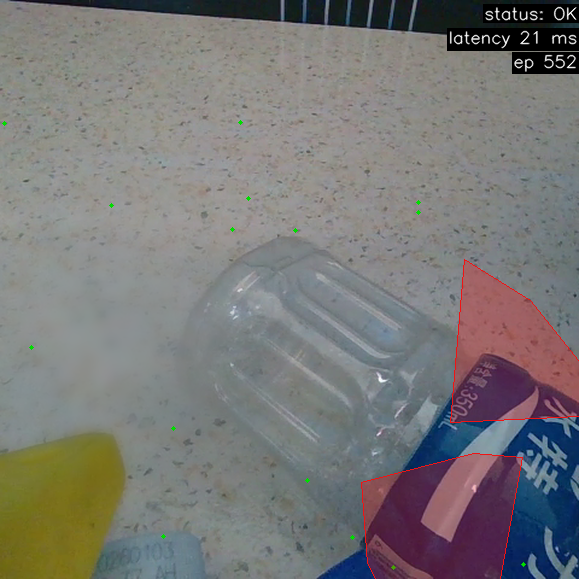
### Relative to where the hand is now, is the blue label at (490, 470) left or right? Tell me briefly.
Right!

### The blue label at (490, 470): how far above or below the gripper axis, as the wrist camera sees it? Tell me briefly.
Looks like 0.9 cm down.

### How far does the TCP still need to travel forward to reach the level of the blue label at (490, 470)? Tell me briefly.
About 0.6 cm.

